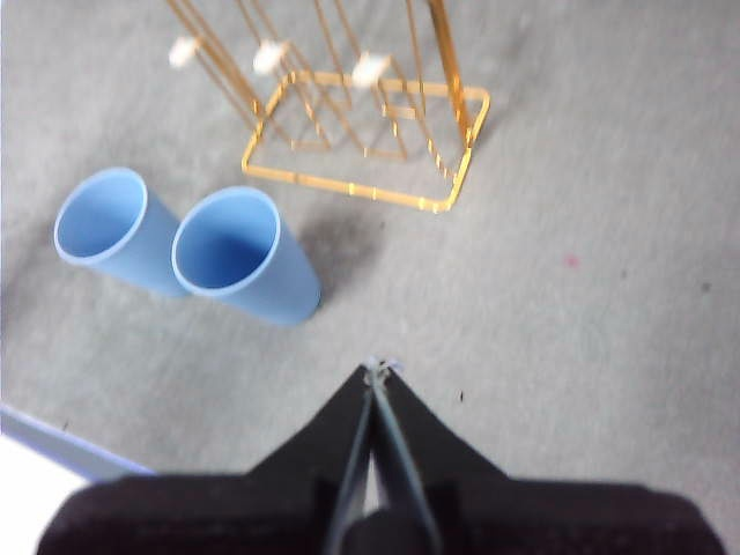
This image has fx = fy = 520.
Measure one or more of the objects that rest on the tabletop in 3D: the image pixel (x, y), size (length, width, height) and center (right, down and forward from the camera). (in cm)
blue plastic cup: [235, 248], [8.4, 8.0, 10.5], [-8.7, -0.6, 41.1] cm

